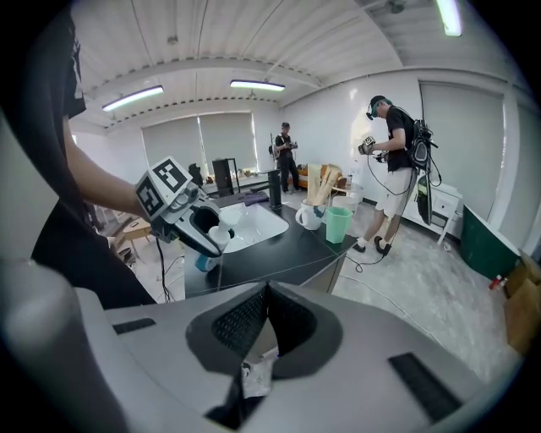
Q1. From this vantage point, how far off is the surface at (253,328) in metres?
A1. approximately 0.08 meters

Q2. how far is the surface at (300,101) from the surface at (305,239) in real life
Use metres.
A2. approximately 4.17 meters

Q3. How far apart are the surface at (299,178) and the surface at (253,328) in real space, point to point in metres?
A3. approximately 3.44 meters

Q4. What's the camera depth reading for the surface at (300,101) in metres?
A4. approximately 2.83 meters

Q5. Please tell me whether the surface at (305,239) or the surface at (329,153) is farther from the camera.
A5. the surface at (329,153)

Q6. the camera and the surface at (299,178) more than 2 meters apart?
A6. yes

